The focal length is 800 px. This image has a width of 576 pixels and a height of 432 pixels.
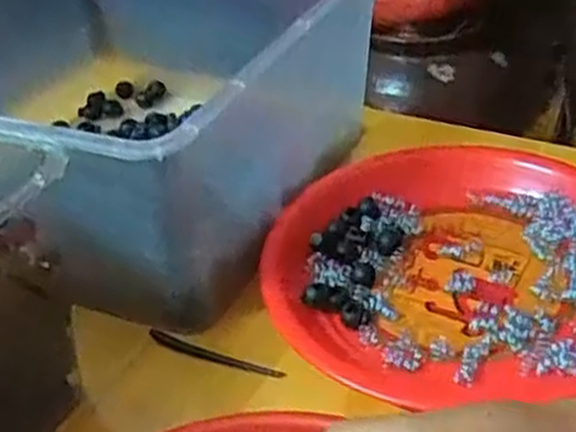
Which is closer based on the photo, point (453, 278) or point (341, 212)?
point (453, 278)

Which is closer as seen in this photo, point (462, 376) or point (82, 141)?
point (82, 141)

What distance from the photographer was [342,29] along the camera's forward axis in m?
0.61

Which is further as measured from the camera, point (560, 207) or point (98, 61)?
point (98, 61)

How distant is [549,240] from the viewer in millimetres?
492

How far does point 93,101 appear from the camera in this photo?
2.338 feet

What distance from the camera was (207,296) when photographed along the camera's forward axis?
46.6 centimetres

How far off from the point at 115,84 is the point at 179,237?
0.35m

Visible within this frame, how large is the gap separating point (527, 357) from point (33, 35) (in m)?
0.47

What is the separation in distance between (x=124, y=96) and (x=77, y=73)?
48 millimetres

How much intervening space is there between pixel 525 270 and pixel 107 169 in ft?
0.82

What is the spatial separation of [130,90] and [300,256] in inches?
11.76

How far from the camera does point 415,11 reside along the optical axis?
114.5cm

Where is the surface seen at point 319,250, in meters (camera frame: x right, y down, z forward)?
(0.020, 0.021, 0.499)

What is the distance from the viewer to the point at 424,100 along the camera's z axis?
1.21 m

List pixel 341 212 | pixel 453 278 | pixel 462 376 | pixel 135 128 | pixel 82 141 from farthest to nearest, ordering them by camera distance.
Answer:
pixel 135 128, pixel 341 212, pixel 453 278, pixel 462 376, pixel 82 141

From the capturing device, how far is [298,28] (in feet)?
1.51

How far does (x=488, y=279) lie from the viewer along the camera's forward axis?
0.47 meters

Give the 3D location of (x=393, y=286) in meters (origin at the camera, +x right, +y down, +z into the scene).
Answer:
(0.063, 0.042, 0.474)

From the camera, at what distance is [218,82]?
2.447ft

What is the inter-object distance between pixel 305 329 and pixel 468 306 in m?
0.10

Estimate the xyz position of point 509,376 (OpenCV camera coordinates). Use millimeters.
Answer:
(114, 83, 411)

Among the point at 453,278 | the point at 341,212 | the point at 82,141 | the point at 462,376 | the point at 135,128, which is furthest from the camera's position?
the point at 135,128
